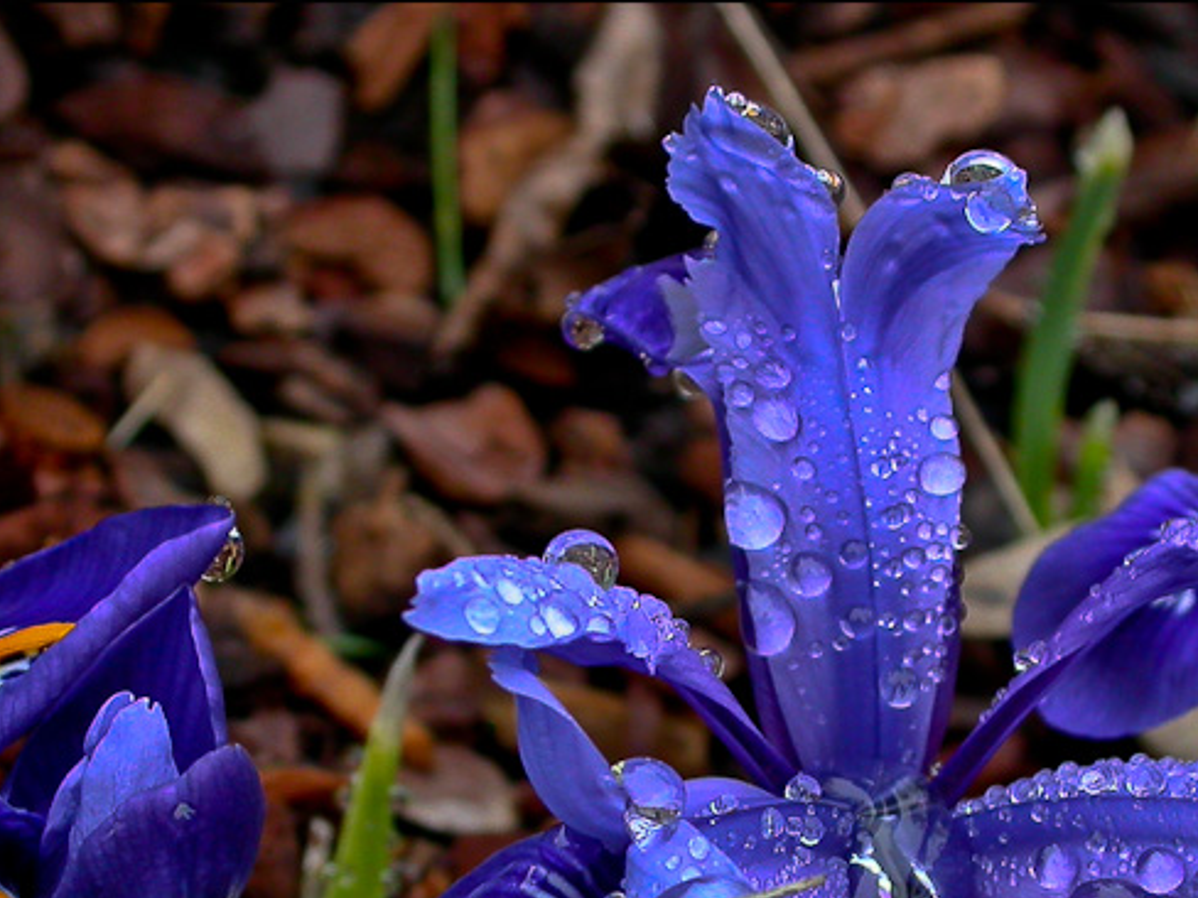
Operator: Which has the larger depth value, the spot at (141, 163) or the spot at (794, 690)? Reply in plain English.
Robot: The spot at (141, 163), by depth.
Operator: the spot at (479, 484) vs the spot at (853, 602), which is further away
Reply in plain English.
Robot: The spot at (479, 484) is the more distant one.
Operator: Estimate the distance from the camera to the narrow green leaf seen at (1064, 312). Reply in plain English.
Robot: I'd say 0.228m.
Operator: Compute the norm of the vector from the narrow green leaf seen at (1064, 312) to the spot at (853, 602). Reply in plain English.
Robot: 0.079m
